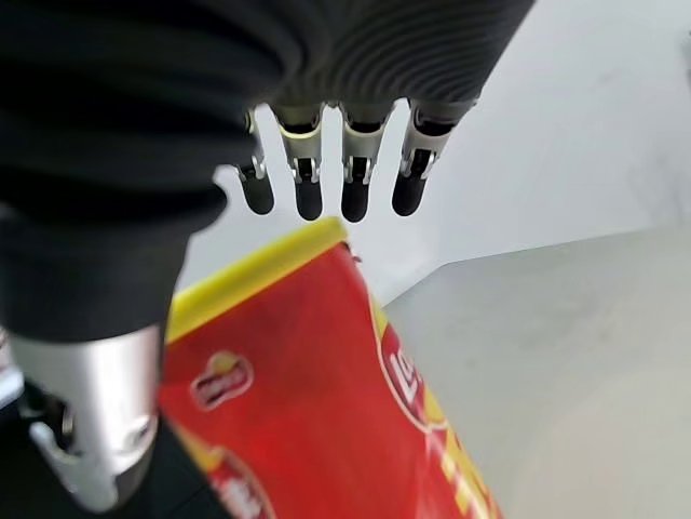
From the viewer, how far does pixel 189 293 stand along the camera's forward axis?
0.360 ft

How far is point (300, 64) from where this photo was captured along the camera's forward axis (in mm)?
61

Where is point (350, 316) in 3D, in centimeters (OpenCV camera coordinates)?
(0.7, 1.4, 11.9)

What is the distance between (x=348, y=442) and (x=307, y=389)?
2.1cm

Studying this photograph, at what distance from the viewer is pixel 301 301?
0.116 m

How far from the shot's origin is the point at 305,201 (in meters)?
0.183

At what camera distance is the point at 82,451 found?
6.9 centimetres

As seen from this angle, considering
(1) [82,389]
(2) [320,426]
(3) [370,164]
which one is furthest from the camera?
(3) [370,164]

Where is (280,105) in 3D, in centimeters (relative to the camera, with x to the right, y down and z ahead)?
(-1.5, -5.1, 10.1)

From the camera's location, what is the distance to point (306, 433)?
10.7 centimetres

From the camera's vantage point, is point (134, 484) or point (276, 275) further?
point (276, 275)

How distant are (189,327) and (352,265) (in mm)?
59

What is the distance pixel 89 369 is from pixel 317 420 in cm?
6.8

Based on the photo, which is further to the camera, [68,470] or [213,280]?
[213,280]

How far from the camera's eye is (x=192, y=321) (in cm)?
10.7

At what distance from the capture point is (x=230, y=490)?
0.330ft

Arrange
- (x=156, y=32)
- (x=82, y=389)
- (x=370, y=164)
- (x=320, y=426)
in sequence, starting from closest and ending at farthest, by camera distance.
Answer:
(x=156, y=32)
(x=82, y=389)
(x=320, y=426)
(x=370, y=164)

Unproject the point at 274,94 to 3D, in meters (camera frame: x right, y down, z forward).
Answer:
(-0.010, -0.033, 0.062)

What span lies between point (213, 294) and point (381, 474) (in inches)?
3.08

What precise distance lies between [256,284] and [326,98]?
0.198 feet

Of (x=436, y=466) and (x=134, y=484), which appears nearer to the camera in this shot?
(x=134, y=484)

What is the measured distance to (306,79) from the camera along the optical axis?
0.073m

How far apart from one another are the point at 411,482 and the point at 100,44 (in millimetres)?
128
